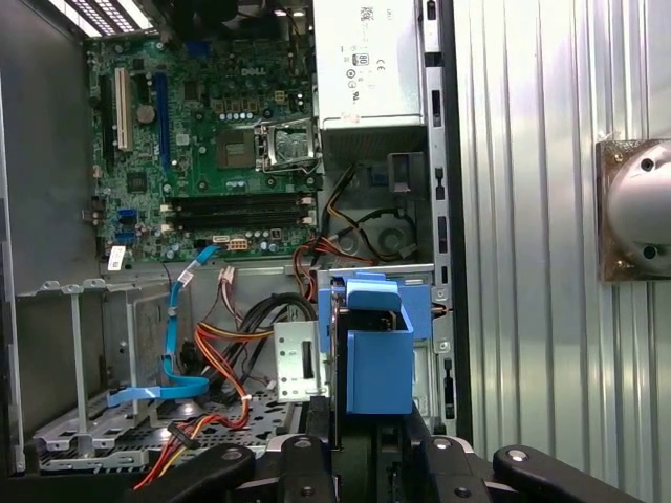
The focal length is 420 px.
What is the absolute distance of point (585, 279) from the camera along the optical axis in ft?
1.542

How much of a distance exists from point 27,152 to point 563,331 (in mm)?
569

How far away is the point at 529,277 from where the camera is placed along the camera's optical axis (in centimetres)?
47.1

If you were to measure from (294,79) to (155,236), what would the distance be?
0.227 m

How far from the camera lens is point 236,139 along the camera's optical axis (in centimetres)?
44.7

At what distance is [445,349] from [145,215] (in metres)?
0.342

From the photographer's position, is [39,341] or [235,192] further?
[235,192]

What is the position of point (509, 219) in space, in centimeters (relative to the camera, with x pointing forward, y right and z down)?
(47.1, 19.7, -4.3)

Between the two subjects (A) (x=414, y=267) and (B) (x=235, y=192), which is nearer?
(A) (x=414, y=267)

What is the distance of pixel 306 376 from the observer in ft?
1.010

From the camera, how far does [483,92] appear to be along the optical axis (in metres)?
0.467

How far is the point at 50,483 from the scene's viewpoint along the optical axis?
297mm

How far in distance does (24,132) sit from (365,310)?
1.237 feet

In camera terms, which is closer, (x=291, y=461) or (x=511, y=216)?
(x=291, y=461)

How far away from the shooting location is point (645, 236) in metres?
0.423

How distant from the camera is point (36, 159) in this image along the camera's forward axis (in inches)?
14.38

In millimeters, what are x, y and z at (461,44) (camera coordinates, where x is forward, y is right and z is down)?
(465, 143, -241)

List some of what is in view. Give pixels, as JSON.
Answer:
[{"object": "flat blue ribbon cable", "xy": [171, 335]}]
